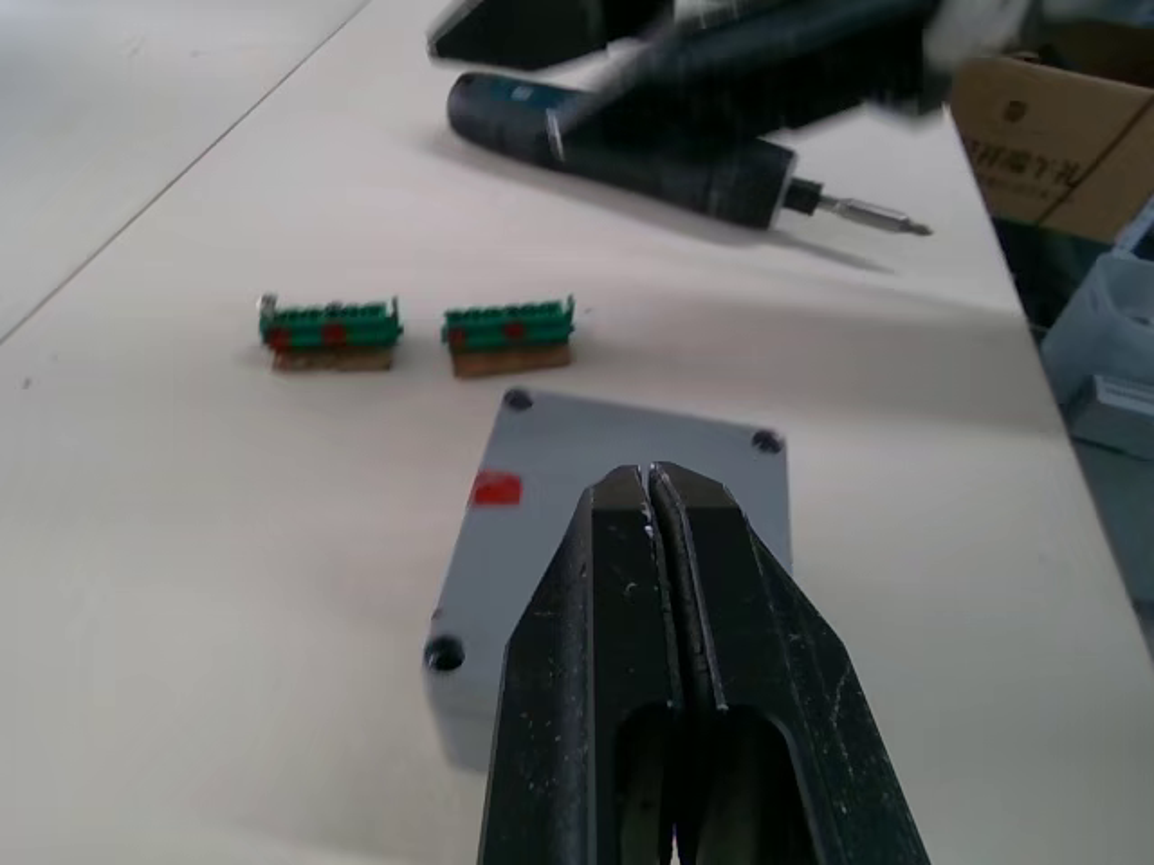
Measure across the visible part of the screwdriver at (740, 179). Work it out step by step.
Physical span ≈ 24.5 cm
Edges: (447, 101), (931, 231)
Span in pixels = √((931 − 447)² + (231 − 101)²) = 501 px
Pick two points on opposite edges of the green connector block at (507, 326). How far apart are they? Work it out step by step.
Physical span ≈ 4.8 cm
Edges: (441, 334), (572, 319)
Span in pixels = √((572 − 441)² + (334 − 319)²) = 132 px
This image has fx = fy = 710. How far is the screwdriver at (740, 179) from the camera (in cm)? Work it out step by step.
Distance from the camera = focal length × physical span ÷ span in pixels = 710 × 24.5 ÷ 501 = 34.7 cm
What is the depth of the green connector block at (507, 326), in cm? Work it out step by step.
Distance from the camera = focal length × physical span ÷ span in pixels = 710 × 4.8 ÷ 132 = 25.8 cm
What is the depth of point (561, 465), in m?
0.171
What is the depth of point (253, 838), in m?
0.159
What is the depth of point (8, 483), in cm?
21.8
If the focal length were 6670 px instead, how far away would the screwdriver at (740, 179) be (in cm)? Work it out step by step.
Distance from the camera = focal length × physical span ÷ span in pixels = 6670 × 24.5 ÷ 501 = 326.2 cm
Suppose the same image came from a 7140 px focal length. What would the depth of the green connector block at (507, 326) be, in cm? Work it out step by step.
Distance from the camera = focal length × physical span ÷ span in pixels = 7140 × 4.8 ÷ 132 = 259.6 cm
